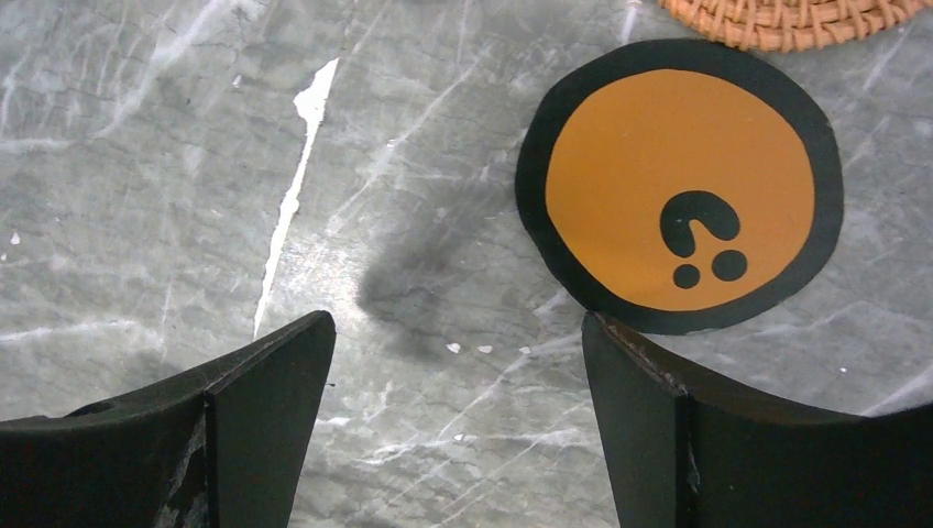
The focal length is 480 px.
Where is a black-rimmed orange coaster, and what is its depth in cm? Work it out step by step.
Position in the image: (678, 178)
Endpoints: (520, 211), (839, 159)
Span in the image = sqrt((839 - 520)^2 + (211 - 159)^2) = 323 px
Physical span ≈ 8.8 cm
Depth = focal length * physical span / span in the image = 480 * 8.8 / 323 = 13.1 cm
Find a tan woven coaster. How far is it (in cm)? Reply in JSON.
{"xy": [766, 24], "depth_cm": 12.1}
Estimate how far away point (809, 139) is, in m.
0.128
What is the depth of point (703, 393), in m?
0.080
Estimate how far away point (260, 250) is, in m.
0.165
